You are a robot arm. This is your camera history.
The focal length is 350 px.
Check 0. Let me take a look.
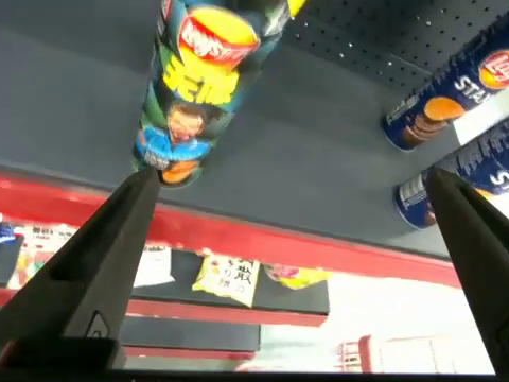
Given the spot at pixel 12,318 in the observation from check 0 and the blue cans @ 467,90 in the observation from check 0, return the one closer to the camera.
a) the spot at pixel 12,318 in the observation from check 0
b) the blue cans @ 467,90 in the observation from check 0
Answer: a) the spot at pixel 12,318 in the observation from check 0
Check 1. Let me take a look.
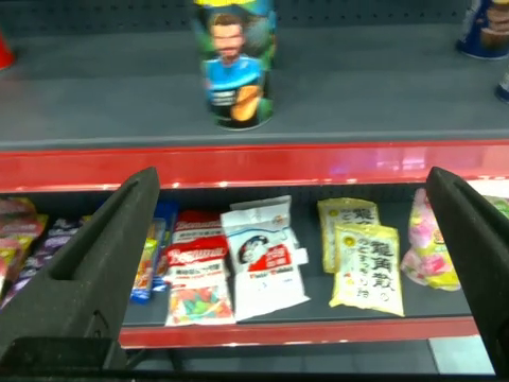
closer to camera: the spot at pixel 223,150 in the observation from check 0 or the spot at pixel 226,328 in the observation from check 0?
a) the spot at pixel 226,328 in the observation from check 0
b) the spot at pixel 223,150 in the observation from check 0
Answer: b) the spot at pixel 223,150 in the observation from check 0
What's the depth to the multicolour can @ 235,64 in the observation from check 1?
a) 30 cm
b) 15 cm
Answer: a) 30 cm
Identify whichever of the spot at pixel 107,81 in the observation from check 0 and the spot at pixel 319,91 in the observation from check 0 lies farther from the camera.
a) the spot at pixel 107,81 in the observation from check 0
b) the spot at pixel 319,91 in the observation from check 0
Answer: b) the spot at pixel 319,91 in the observation from check 0
